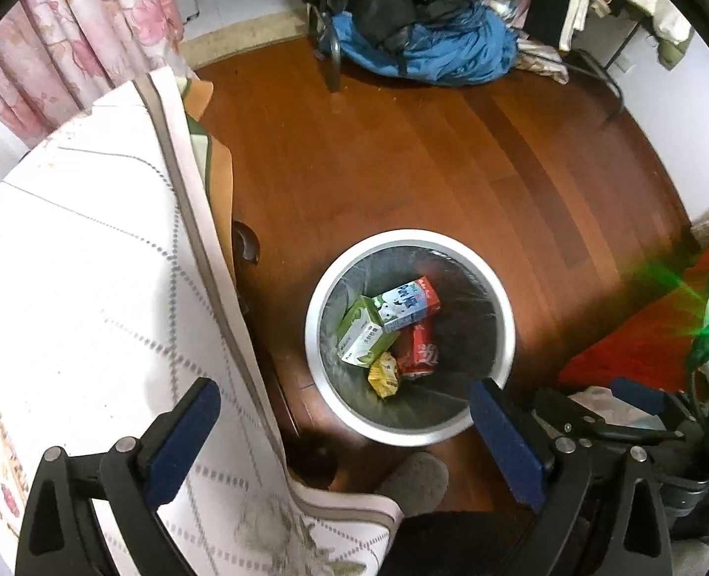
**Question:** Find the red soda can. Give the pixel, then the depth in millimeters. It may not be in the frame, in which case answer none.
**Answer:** <418, 354>, 432 millimetres

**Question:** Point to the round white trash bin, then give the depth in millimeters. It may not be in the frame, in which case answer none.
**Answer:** <507, 332>, 329 millimetres

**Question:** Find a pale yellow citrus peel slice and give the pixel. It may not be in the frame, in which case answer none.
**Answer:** none

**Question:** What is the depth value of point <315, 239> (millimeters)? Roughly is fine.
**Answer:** 622 millimetres

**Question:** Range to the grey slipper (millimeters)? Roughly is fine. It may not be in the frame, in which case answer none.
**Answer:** 465 millimetres

